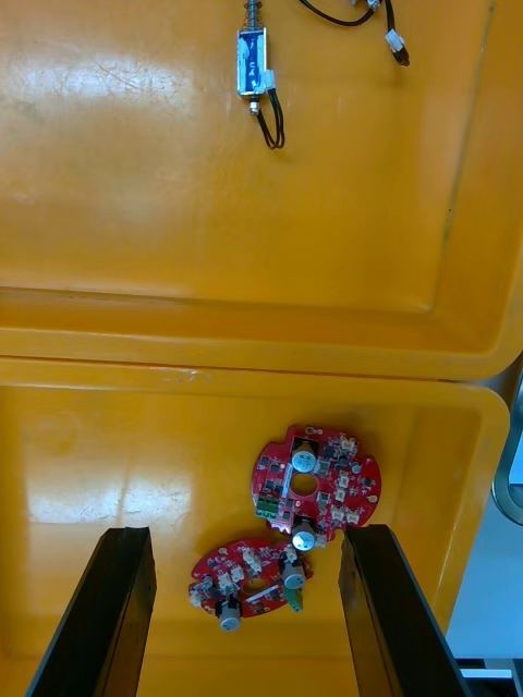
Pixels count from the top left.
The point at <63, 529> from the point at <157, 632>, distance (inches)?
Close to 4.8 in.
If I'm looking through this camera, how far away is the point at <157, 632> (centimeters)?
Depth: 34.9 cm.
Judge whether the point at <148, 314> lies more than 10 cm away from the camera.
yes
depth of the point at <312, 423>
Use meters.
That's 0.298 m.
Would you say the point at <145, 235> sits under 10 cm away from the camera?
no
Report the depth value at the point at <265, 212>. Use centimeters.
Around 25.7 cm.
